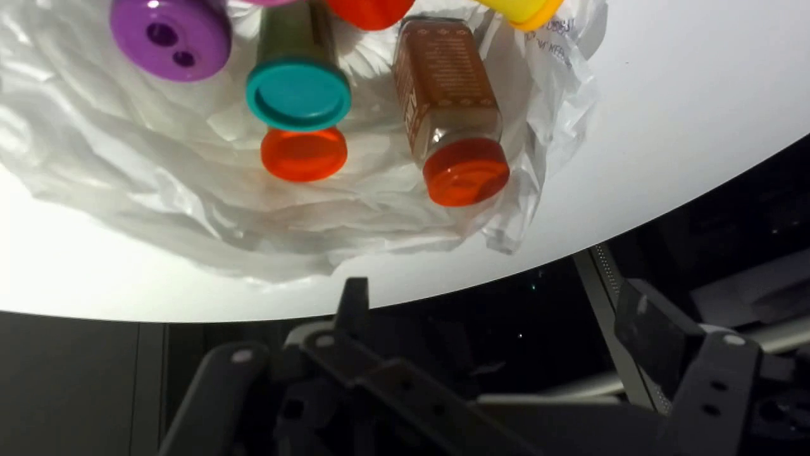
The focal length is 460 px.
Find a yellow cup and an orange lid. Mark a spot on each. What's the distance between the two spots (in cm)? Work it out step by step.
Yellow cup: pixel (529, 18), depth ≈ 22.8 cm
Orange lid: pixel (465, 171), depth ≈ 23.8 cm
Offset across the image ≈ 8.0 cm
Depth offset = 23.8 - 22.8 = 1.0 cm
Total distance = sqrt(offset across the image^2 + depth offset^2) = sqrt(8.0^2 + 1.0^2) = 8.1 cm
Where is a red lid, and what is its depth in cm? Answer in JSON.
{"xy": [367, 18], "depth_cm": 22.3}
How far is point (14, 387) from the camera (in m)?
1.830
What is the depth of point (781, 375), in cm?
11.1
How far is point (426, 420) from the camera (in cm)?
8.2
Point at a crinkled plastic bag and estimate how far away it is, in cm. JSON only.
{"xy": [130, 144], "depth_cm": 19.6}
